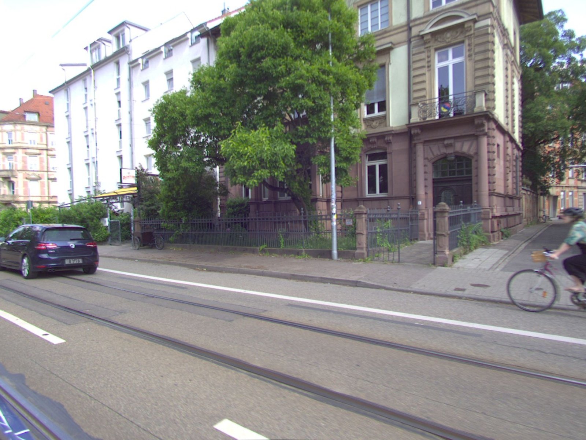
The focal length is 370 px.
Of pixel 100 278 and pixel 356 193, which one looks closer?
pixel 100 278

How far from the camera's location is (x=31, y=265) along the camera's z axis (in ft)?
29.4

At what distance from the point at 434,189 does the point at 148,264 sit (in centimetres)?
1236

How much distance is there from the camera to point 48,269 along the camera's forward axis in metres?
8.51

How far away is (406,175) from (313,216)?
496 centimetres

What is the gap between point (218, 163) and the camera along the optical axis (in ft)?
50.9

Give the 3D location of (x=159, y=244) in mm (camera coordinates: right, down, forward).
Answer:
(-6448, 1157, 17401)

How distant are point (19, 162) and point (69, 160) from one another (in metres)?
21.2

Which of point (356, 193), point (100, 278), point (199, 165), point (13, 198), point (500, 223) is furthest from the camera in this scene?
point (13, 198)

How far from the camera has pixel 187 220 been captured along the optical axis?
1707cm

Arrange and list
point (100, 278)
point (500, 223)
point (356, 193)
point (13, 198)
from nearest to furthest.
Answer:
1. point (100, 278)
2. point (500, 223)
3. point (356, 193)
4. point (13, 198)

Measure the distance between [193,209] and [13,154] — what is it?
51.2 meters

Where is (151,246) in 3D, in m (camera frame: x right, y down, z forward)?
(-7.14, 1.29, 18.20)

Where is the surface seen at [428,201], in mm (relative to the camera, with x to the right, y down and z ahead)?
(5879, -768, 16040)

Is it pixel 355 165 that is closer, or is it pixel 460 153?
pixel 355 165

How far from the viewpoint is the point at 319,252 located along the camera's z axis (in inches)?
491

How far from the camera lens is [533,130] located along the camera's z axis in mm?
27041

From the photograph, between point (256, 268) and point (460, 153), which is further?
point (460, 153)

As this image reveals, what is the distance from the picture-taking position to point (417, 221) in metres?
15.9

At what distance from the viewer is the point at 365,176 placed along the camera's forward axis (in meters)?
18.2

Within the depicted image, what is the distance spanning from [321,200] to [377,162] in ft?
10.5

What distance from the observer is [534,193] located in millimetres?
30370

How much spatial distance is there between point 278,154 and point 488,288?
6.45 metres
